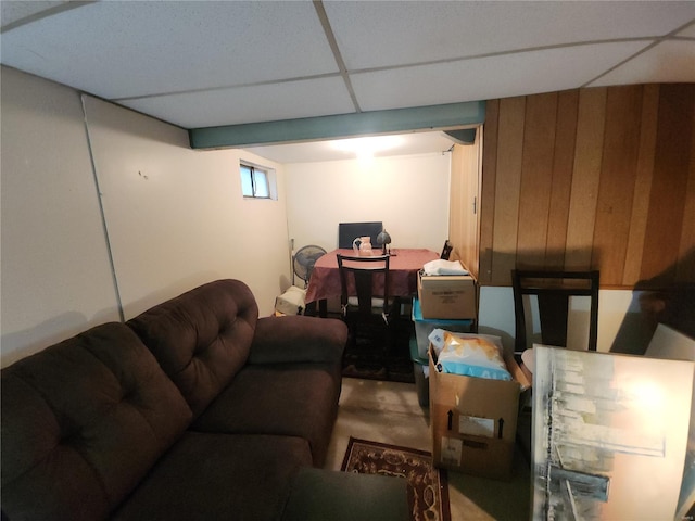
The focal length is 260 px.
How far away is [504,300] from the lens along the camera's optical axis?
172cm

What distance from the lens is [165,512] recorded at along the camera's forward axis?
0.85 meters

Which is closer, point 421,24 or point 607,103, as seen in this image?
point 421,24

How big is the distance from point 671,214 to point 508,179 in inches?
35.5

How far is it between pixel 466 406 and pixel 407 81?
5.37 ft

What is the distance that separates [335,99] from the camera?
4.69 ft

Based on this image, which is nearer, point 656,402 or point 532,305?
point 656,402

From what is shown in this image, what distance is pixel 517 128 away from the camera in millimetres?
1533

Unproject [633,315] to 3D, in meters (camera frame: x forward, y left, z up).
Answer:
(1.60, -1.77, -0.34)

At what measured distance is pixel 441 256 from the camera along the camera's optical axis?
2.88 meters

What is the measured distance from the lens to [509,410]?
4.21 ft

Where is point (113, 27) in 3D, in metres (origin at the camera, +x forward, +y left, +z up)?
(0.79, 0.71, 0.71)

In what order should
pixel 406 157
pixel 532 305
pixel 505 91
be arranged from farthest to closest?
pixel 406 157, pixel 532 305, pixel 505 91

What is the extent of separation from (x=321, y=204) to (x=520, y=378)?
2.96 meters

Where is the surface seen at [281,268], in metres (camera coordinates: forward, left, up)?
(3.48, 0.88, -0.11)

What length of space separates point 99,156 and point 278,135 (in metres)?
0.96

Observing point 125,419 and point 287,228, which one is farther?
point 287,228

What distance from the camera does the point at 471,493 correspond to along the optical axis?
130cm

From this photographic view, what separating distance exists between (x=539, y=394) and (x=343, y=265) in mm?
1653

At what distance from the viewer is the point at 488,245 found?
167 cm

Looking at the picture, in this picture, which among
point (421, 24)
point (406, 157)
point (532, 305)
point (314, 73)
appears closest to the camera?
point (421, 24)

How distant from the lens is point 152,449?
99 cm

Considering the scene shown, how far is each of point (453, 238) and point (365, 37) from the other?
230 centimetres
